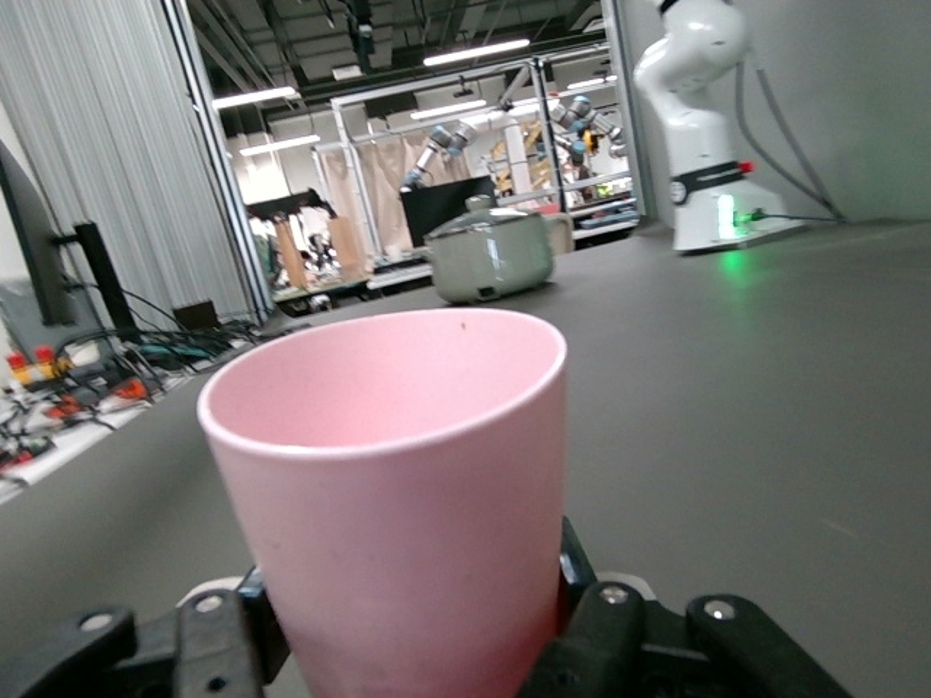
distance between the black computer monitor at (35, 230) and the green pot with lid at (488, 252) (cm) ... 78
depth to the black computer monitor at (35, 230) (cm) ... 95
